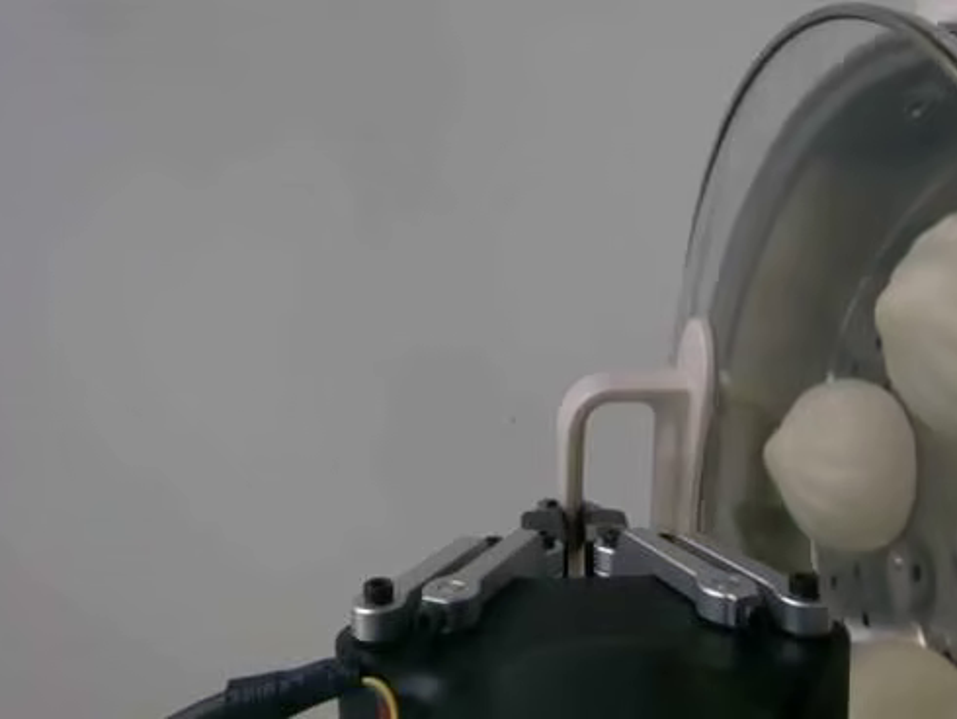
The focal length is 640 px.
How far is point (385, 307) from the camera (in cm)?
53.8
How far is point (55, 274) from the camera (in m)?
0.53
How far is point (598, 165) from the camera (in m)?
0.51
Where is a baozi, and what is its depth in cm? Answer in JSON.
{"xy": [840, 458], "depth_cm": 27.1}
